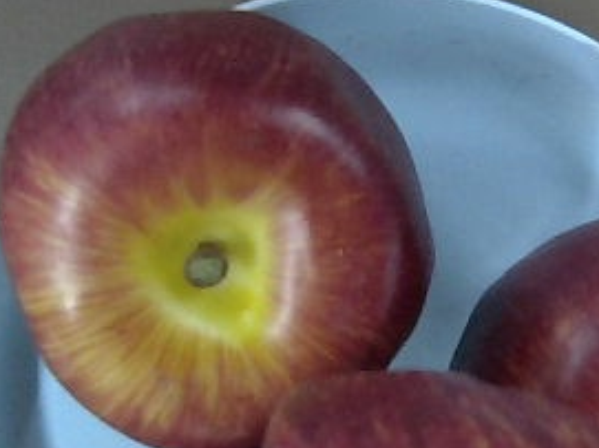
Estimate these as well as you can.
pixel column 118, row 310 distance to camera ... 16.3 cm.
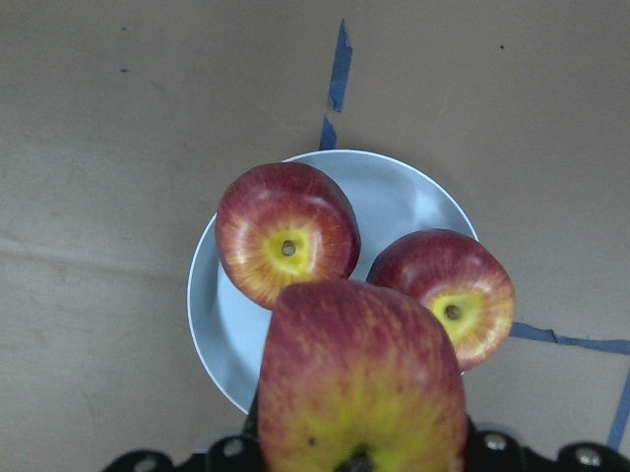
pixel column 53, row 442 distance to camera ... 30.9 cm.
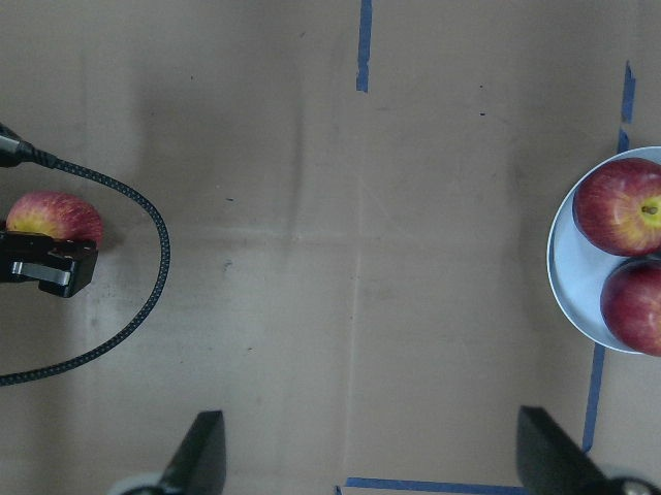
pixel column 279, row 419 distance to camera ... 46.3 cm.
